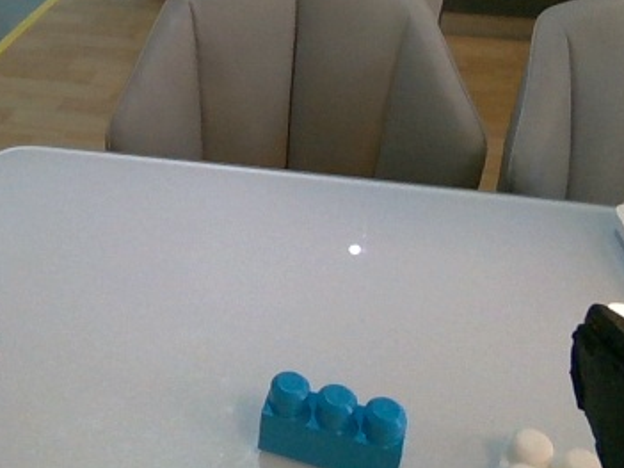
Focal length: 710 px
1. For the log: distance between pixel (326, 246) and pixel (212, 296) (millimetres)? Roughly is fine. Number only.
140
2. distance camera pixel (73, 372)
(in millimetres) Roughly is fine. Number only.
545
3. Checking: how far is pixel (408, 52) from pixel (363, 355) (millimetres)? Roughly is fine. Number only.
404
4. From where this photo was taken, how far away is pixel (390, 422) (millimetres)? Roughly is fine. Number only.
466
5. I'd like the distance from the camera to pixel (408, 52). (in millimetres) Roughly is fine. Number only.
844
